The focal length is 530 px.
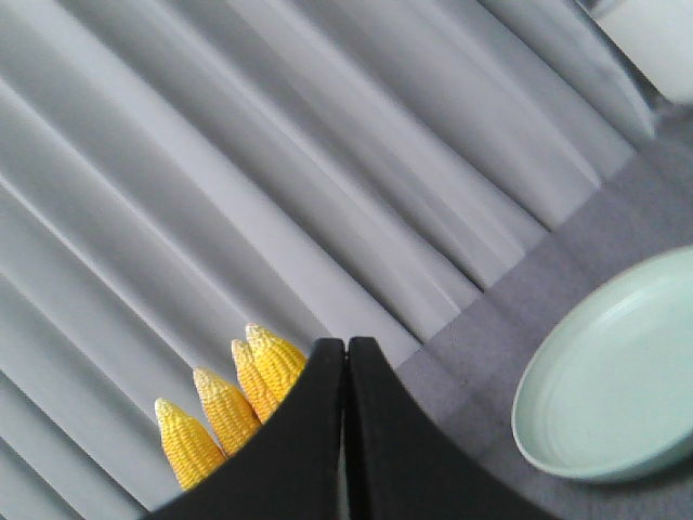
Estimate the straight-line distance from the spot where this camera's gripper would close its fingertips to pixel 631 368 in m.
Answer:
0.34

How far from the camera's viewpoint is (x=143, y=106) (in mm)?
808

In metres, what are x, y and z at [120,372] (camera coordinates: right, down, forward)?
(-0.373, 0.214, 0.891)

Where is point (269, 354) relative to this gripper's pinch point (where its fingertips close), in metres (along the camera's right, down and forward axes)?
(-0.070, 0.072, 0.368)

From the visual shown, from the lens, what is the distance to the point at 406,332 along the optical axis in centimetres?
83.2

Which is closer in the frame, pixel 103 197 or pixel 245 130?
pixel 245 130

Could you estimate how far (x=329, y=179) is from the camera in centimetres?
79.6

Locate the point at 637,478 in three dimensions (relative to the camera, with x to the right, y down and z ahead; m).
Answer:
(0.171, 0.138, 0.315)

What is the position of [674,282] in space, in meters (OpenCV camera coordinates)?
(0.248, 0.029, 0.407)

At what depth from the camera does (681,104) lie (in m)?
0.63

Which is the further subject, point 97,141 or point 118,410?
point 118,410

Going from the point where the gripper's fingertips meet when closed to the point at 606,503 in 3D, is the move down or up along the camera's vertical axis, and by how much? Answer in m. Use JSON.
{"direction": "down", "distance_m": 0.127}

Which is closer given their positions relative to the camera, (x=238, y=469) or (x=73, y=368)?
(x=238, y=469)

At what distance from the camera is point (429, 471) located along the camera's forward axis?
6.8 cm

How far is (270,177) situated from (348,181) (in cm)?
12.1

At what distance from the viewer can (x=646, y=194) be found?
0.60 meters

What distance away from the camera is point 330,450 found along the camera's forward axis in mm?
74

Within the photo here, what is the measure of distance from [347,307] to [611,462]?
52.2 centimetres

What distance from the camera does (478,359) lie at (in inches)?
24.84

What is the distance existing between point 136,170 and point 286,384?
20.35 inches

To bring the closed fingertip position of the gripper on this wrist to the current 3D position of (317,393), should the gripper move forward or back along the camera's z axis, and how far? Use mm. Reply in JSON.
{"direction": "back", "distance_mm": 31}

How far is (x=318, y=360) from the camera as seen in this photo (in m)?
0.10

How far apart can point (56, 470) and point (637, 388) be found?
3.170 feet

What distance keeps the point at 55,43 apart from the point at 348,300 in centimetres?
59.4

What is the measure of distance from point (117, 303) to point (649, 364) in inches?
30.97

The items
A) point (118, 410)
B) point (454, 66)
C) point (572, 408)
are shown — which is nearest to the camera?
point (572, 408)

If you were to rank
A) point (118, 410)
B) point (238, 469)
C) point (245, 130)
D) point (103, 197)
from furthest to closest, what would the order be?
point (118, 410), point (103, 197), point (245, 130), point (238, 469)
